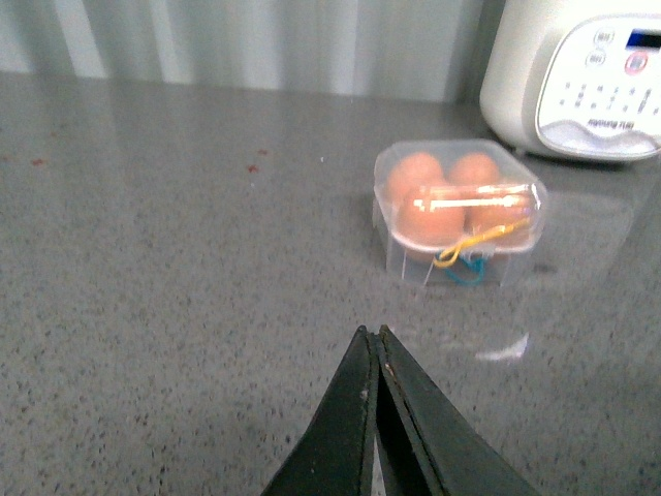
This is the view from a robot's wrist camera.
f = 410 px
Which is the far one, the spot at pixel (70, 18) or the spot at pixel (290, 135)?
[A] the spot at pixel (70, 18) [B] the spot at pixel (290, 135)

[A]

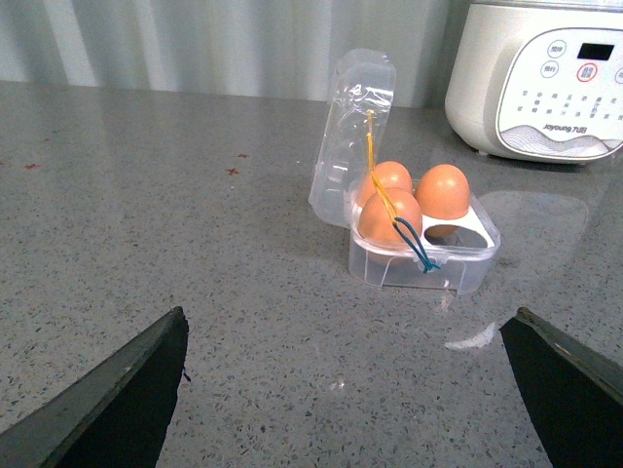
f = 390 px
Which is the far one, the spot at pixel (340, 417) or the spot at pixel (341, 356)?
[A] the spot at pixel (340, 417) [B] the spot at pixel (341, 356)

[B]

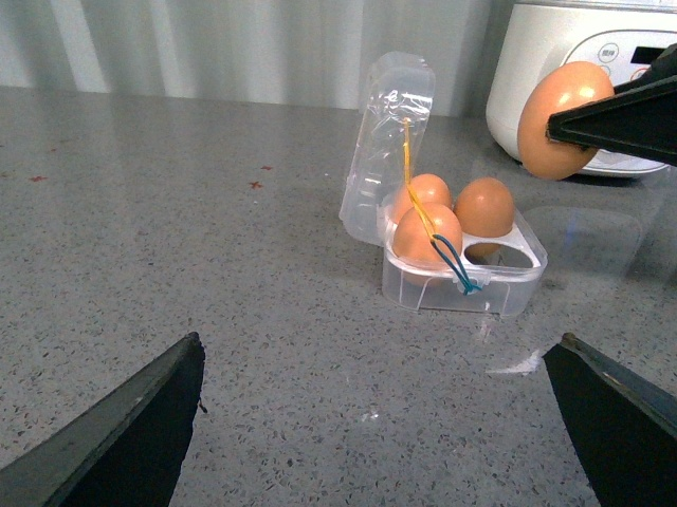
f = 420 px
Which is the far one, the spot at pixel (578, 239) or the spot at pixel (128, 428)?
[A] the spot at pixel (128, 428) [B] the spot at pixel (578, 239)

[B]

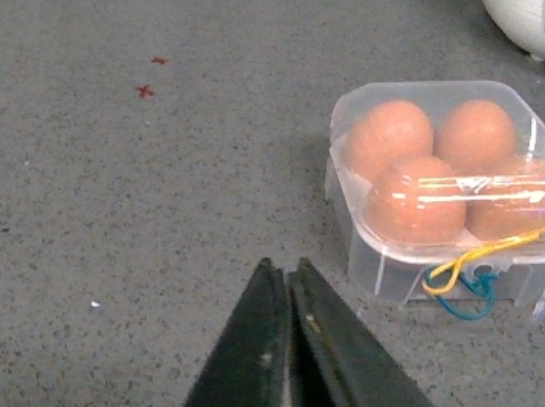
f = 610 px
Which is the far one, the spot at pixel (119, 87) or the spot at pixel (423, 305)?
[A] the spot at pixel (423, 305) [B] the spot at pixel (119, 87)

[B]

